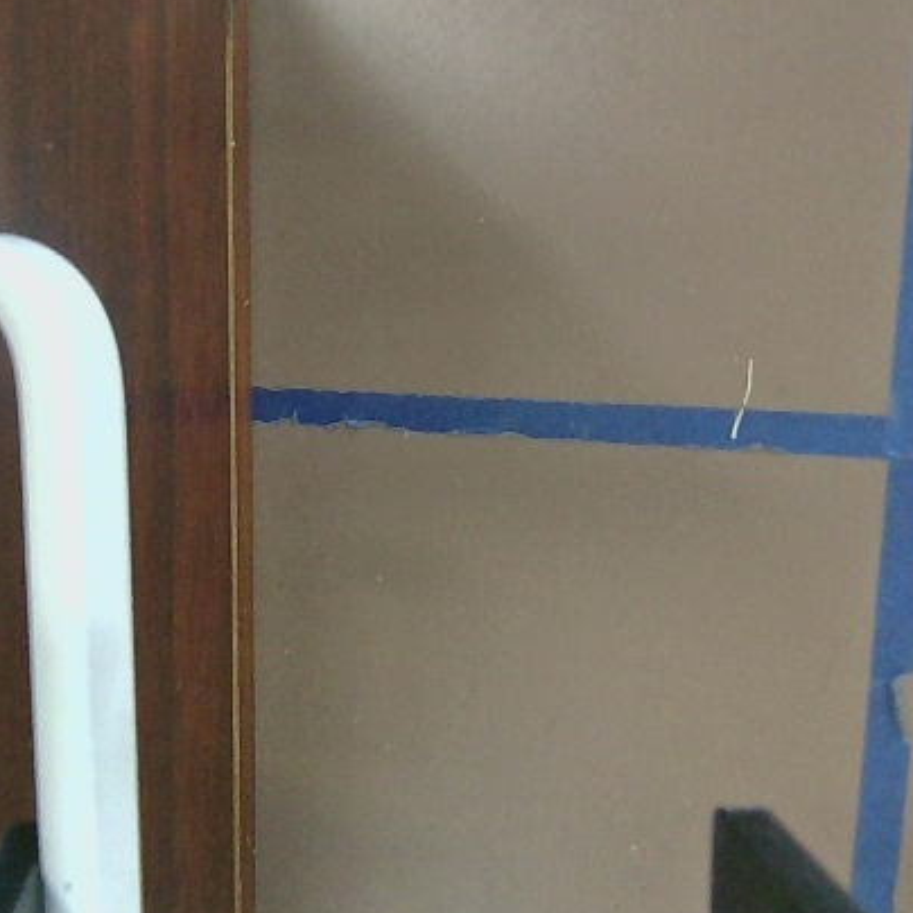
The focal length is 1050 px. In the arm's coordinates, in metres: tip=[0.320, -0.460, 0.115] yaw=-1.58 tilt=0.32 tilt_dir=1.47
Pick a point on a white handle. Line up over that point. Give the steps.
White handle: at (66, 588)
Spot straight below the gripper: (496, 648)
Offset right in the picture ≈ -0.026 m
Offset up in the picture ≈ 0.047 m
Picture right, in the arm's axes = (cos(yaw), sin(yaw)) = (cos(-1.58), sin(-1.58)) = (-0.009, -1.000)
Picture up, in the arm's axes = (-sin(yaw), cos(yaw)) = (1.000, -0.009)
Move = offset right * picture right + offset up * picture up = -0.026 * (-0.009, -1.000) + 0.047 * (1.000, -0.009) = (0.047, 0.026) m
New position = tip + move = (0.320, -0.460) + (0.047, 0.026) = (0.367, -0.434) m
Length of the move = sqrt(0.047^2 + 0.026^2) = 0.054 m
Lined up before the move (within 0.02 m)? 0.054 >= 0.02, so no
